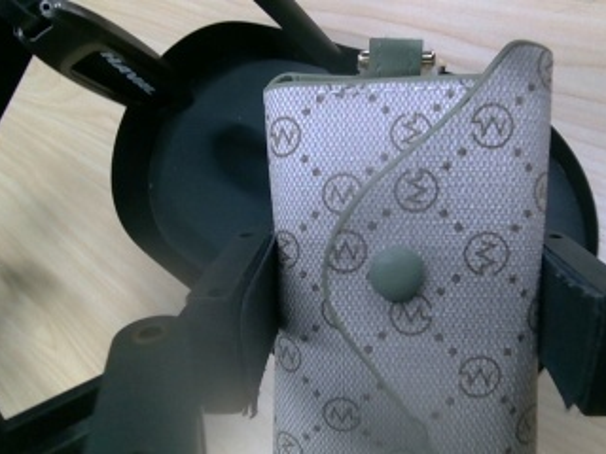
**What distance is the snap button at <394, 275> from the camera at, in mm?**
78 mm

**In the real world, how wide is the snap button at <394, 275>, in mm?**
10 mm

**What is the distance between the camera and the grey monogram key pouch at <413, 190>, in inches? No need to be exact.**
3 in

